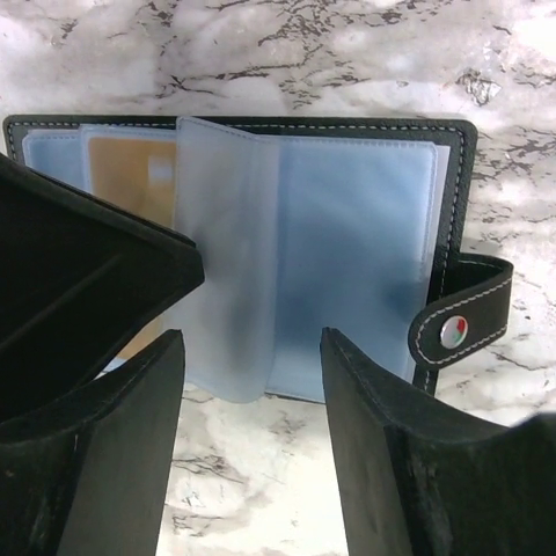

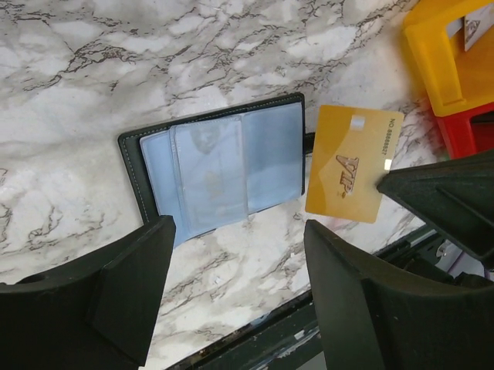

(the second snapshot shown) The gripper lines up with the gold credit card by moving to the right.
